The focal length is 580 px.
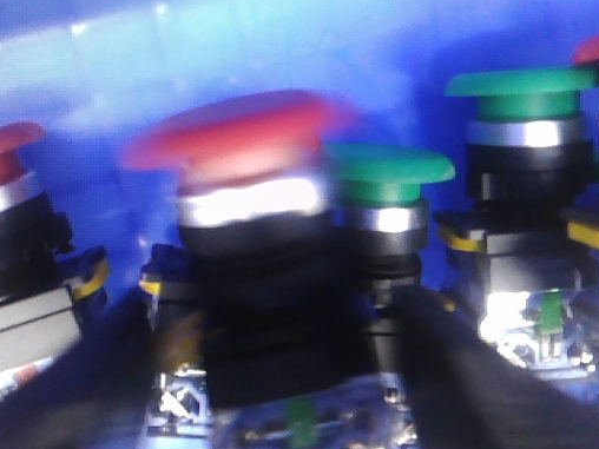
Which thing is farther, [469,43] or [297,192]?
[469,43]

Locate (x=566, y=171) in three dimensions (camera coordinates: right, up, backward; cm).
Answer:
(6.3, 1.3, -14.1)

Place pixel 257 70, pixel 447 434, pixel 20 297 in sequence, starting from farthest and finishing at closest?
pixel 257 70, pixel 20 297, pixel 447 434

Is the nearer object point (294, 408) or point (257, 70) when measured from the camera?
point (294, 408)

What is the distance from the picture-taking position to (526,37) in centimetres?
16.9

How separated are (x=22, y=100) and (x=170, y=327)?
3.15 inches

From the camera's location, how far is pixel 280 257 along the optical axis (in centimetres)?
10.6

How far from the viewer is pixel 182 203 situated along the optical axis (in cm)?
10.8

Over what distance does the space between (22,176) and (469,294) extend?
0.376ft

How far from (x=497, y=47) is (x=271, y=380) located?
119mm

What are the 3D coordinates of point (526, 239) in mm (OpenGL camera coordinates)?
(55, -4, -143)

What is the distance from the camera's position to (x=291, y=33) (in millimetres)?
159

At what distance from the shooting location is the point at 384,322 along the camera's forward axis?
0.114 meters

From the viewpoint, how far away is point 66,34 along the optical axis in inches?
5.95

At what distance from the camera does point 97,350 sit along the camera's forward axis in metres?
0.095

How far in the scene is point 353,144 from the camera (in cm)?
15.7

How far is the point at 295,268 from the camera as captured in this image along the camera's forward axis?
4.17 inches

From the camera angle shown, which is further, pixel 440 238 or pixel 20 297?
pixel 440 238

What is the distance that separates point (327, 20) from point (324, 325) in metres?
0.093

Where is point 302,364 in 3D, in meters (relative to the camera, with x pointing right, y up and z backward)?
(0.000, -0.025, -0.105)

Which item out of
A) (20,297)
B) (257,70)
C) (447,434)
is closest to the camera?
(447,434)

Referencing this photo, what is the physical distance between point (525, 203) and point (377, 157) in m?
0.039
